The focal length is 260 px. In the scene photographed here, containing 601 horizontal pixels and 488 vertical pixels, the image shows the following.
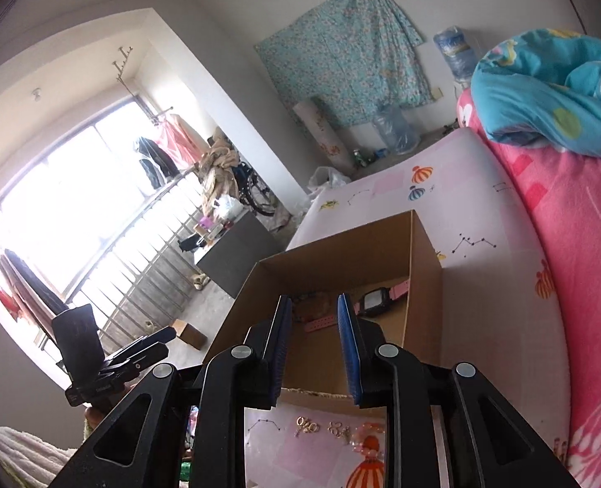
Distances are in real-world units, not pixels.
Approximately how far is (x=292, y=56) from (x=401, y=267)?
2.18 meters

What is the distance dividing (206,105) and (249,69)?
0.53m

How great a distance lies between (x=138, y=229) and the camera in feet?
7.39

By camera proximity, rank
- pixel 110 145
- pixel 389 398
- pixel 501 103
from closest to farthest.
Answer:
pixel 389 398, pixel 501 103, pixel 110 145

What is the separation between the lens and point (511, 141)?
0.31 m

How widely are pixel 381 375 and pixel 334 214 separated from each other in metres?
0.62

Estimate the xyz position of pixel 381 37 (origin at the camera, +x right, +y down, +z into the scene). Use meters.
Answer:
(0.598, -1.588, 1.404)

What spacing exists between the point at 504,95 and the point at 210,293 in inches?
95.54

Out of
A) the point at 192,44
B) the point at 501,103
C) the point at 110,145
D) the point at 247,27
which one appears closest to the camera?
the point at 501,103

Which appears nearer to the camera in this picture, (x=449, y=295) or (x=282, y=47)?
(x=449, y=295)

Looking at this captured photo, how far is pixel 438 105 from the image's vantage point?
163.1 cm

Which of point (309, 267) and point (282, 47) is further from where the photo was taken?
point (282, 47)

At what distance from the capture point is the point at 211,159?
2.18 metres

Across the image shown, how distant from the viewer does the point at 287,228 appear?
219.0 cm

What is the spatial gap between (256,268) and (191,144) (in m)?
2.47

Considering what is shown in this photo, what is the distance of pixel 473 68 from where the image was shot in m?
1.15

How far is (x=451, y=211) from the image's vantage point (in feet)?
1.24

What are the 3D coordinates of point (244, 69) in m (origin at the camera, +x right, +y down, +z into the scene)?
(-0.514, -1.528, 1.820)

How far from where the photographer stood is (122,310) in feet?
6.42

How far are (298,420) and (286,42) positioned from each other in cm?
240.5

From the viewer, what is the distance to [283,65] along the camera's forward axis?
6.052 feet

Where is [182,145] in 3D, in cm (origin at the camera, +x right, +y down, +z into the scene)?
(-125.3, -102.1, 232.5)

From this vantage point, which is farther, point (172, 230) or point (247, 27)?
point (172, 230)
